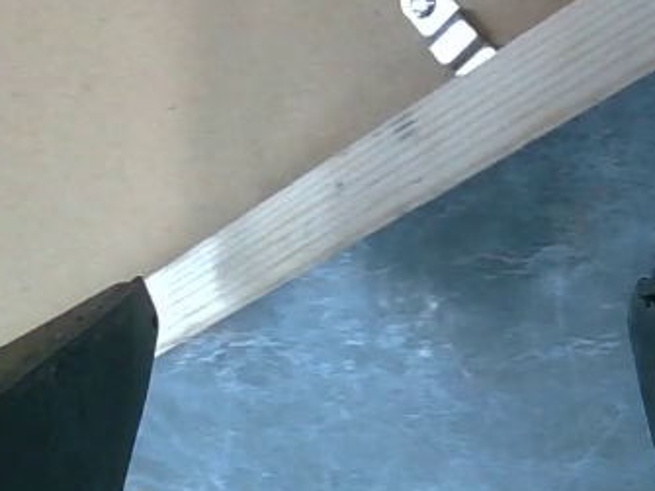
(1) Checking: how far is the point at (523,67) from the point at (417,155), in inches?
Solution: About 1.0 inches
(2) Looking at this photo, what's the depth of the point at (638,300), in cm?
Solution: About 14.3 centimetres
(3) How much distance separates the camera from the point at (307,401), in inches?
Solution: About 7.6 inches
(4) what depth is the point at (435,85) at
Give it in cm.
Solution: About 15.6 centimetres
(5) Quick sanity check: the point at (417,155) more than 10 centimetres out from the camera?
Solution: Yes
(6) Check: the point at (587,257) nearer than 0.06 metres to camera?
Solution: No
